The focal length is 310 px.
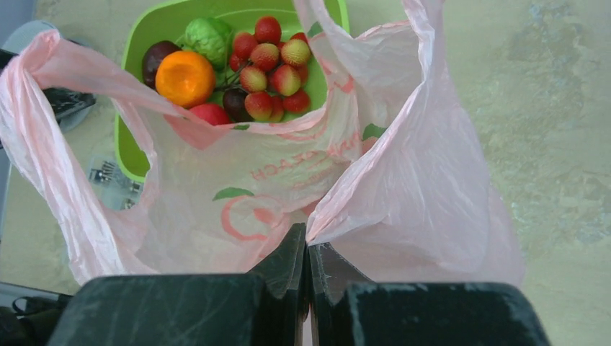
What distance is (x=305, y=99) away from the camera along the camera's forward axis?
1.444 ft

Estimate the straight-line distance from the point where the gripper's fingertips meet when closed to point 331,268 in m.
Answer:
0.061

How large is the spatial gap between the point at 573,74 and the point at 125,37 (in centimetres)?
72.7

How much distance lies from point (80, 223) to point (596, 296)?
47.6 centimetres

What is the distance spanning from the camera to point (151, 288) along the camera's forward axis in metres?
0.032

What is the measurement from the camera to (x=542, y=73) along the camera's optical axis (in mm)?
379

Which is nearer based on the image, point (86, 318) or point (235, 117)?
point (86, 318)

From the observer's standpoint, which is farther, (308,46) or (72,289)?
(72,289)

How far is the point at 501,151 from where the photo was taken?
0.382 meters

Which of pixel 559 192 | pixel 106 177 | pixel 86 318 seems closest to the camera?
pixel 86 318

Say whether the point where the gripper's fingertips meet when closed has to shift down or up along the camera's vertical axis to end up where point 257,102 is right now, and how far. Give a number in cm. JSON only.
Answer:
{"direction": "up", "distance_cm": 12.5}

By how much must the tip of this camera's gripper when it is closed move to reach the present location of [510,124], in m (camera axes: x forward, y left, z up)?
(0.235, -0.248, 0.092)

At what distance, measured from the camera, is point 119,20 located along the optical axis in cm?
60.9

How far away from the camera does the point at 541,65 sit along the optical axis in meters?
0.379

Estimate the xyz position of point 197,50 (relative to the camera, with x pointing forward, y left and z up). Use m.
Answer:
(0.464, 0.171, 0.189)

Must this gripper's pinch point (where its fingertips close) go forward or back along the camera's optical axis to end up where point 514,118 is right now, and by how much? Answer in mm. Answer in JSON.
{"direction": "forward", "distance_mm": 234}

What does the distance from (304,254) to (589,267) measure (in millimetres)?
401

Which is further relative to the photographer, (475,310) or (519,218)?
(519,218)

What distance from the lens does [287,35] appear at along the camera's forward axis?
0.482m

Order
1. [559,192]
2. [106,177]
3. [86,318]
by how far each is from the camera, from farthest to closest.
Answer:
[106,177], [559,192], [86,318]

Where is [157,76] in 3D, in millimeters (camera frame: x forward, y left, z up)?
(445, 221, 144)

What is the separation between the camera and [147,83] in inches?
19.31

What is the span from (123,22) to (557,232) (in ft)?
2.585

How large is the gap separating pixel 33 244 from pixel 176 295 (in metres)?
0.803

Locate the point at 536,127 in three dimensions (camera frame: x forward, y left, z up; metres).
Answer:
(0.374, -0.272, 0.061)

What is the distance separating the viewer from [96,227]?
14.5 cm

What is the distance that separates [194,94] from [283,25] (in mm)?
172
